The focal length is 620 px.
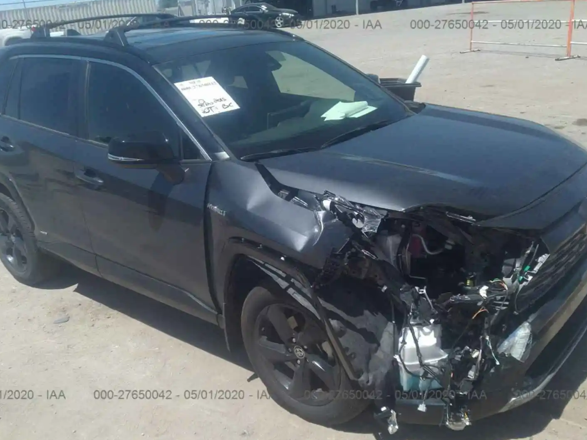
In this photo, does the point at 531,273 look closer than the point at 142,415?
Yes

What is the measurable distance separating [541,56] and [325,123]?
40.8 ft

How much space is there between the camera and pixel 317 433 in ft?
10.6

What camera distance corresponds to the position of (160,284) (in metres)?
3.72

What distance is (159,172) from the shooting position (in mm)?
3437

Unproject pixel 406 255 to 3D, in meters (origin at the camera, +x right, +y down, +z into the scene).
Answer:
(0.51, 0.16, 2.80)

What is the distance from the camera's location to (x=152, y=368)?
3.92 meters

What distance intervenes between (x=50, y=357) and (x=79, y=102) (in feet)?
5.59

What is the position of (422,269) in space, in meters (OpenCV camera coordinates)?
(0.60, 0.23, 2.88)

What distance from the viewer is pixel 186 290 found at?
3.57 metres

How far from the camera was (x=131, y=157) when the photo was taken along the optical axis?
129 inches

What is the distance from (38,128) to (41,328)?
56.7 inches

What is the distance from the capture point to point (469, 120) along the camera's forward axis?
392 centimetres

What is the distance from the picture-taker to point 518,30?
20.9 meters

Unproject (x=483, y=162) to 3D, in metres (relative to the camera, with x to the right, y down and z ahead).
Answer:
(0.96, -0.29, 3.16)

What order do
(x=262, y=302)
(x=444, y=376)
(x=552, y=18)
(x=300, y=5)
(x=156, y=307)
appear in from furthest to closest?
(x=300, y=5) → (x=552, y=18) → (x=156, y=307) → (x=262, y=302) → (x=444, y=376)

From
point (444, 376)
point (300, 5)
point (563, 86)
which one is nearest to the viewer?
point (444, 376)

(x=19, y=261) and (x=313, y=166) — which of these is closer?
(x=313, y=166)

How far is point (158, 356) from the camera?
4.04 metres

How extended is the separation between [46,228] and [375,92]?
8.37ft

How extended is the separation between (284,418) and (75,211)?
6.38 ft

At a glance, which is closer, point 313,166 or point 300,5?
point 313,166

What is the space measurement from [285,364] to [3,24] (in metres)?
30.7
